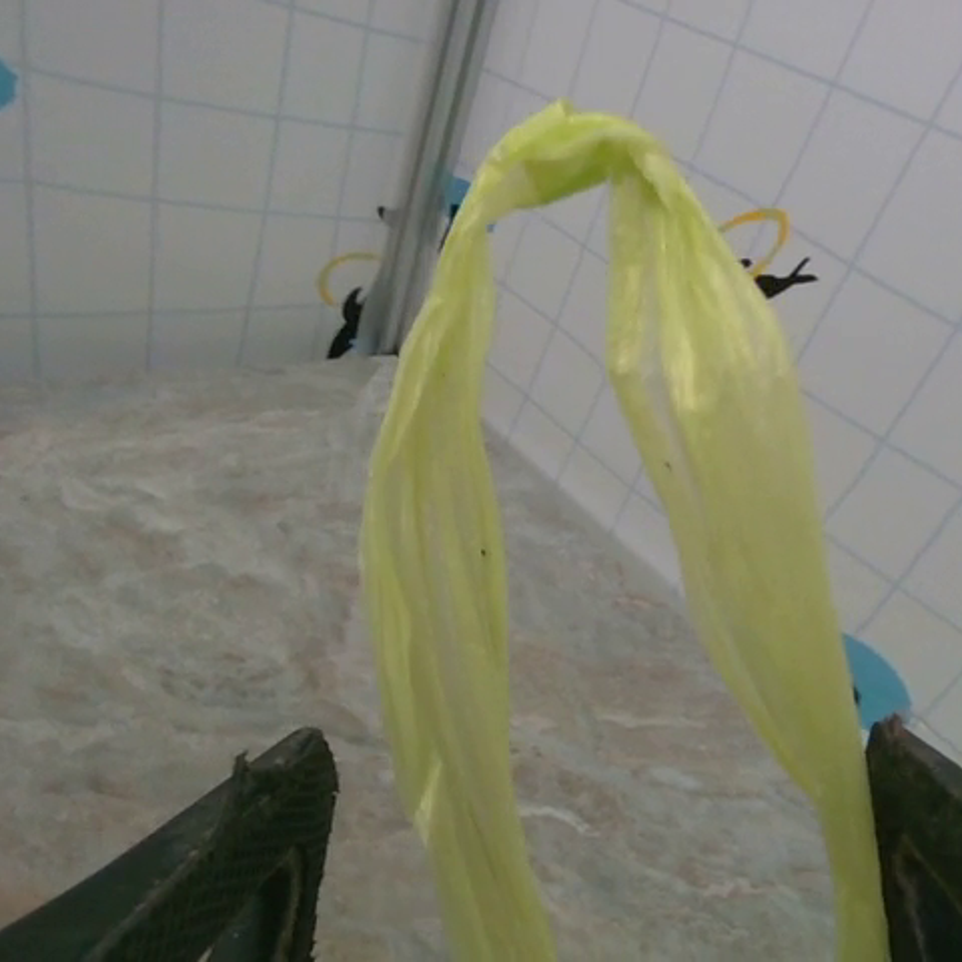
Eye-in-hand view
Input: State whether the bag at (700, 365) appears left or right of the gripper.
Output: Right
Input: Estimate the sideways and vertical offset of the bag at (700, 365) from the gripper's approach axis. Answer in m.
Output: Right by 0.010 m / up by 0.048 m
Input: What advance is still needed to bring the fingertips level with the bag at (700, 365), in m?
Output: About 0.009 m
